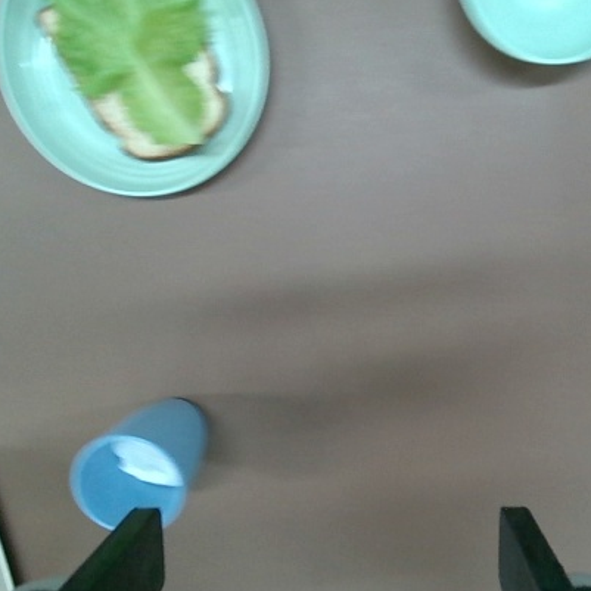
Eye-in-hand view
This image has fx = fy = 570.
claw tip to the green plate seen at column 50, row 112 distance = 42.3 cm
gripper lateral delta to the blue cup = left: 17.5 cm
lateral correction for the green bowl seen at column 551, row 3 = right
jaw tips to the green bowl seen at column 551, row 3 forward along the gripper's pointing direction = 28.8 cm
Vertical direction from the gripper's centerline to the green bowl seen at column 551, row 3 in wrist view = up
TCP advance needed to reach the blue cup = 29.4 cm
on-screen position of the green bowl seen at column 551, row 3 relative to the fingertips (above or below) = above
